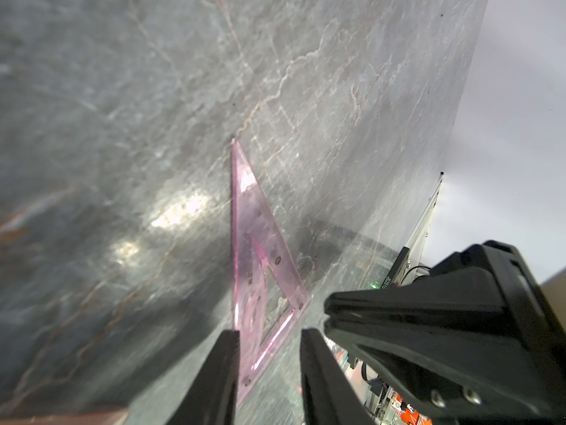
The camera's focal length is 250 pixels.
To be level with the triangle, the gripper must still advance 2.9cm.
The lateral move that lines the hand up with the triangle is 0.2cm right.
